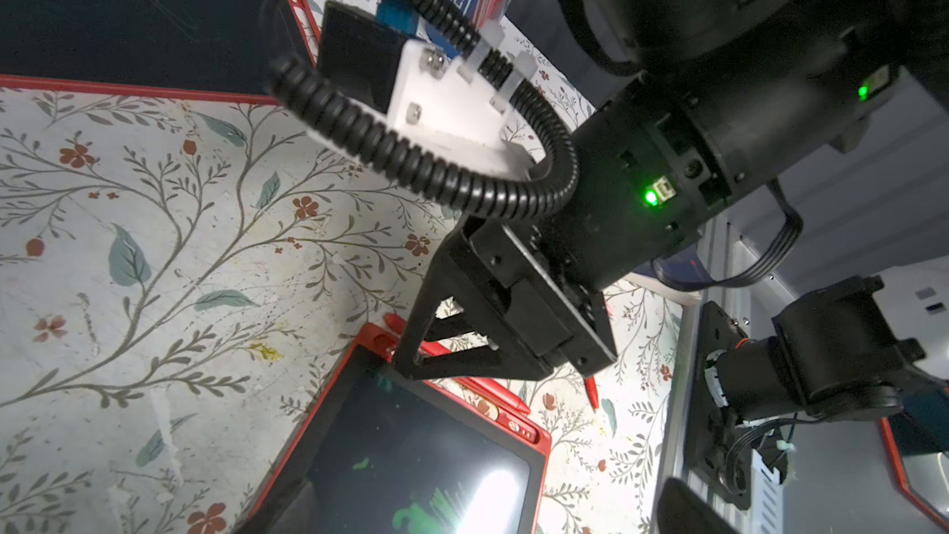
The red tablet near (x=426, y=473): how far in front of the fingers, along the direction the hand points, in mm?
Close to 77 millimetres.
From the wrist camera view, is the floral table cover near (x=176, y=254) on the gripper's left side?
Yes
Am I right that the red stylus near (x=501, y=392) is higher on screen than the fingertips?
Yes.
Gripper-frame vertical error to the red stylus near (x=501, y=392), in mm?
The up/down offset of the red stylus near (x=501, y=392) from the tool axis, in the tool frame, is 86 millimetres down.
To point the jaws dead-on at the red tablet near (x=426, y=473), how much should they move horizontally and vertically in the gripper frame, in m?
The alignment correction needed for the red tablet near (x=426, y=473) in the tool frame is 0.031 metres left and 0.091 metres down.
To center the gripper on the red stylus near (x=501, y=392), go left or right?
I'd say right.
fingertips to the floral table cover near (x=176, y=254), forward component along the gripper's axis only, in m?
0.116 metres from the fingertips.
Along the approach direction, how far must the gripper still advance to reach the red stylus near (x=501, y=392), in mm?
About 130 millimetres along the axis.
